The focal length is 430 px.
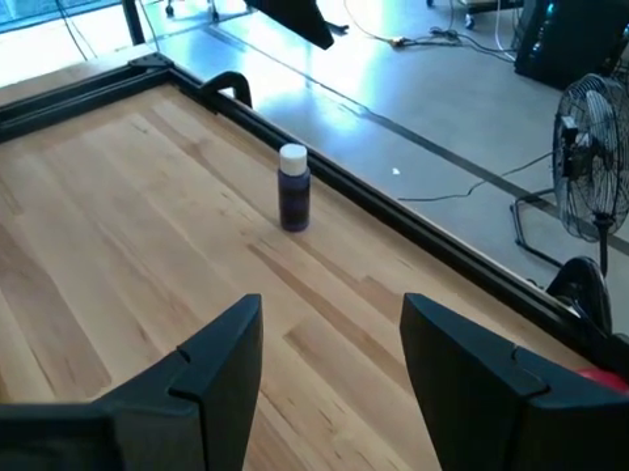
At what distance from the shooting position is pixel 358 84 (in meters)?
2.544

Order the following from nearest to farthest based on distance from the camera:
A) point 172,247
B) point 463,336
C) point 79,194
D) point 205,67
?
point 463,336, point 172,247, point 79,194, point 205,67

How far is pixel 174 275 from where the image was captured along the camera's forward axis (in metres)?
0.435

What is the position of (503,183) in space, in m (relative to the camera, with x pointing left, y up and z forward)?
(-0.838, 0.230, 1.907)

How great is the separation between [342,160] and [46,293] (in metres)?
1.699

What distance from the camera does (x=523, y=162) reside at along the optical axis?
2.019 meters

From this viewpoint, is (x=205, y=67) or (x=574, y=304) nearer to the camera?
(x=574, y=304)

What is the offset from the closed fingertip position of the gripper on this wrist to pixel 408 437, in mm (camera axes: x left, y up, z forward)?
(-66, -138, 220)

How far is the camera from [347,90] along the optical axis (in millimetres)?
2479

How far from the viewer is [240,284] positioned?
42.9 cm

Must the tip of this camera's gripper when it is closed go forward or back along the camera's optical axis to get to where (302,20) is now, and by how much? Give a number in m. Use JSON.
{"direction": "forward", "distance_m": 0.220}

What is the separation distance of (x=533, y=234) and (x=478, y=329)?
5.914ft

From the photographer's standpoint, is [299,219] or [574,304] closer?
[574,304]

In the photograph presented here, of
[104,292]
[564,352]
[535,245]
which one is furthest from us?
[535,245]

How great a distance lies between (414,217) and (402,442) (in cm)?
24.1

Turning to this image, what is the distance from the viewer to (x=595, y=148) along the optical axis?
4.534 ft

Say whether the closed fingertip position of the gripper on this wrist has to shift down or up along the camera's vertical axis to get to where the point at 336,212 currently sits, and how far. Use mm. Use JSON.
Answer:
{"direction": "up", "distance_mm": 46}

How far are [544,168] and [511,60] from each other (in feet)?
3.843

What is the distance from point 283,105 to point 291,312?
6.978 feet

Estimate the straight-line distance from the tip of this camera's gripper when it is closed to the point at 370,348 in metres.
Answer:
0.288

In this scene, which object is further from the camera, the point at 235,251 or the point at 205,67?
the point at 205,67

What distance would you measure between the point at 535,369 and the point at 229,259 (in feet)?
1.328

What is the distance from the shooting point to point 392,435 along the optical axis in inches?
13.01

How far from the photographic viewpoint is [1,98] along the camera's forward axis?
2.223ft

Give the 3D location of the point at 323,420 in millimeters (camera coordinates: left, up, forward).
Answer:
(-6, -147, 337)

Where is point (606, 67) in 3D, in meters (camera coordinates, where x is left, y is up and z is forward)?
(-1.574, 0.912, 2.331)

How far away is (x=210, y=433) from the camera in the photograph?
0.199 feet
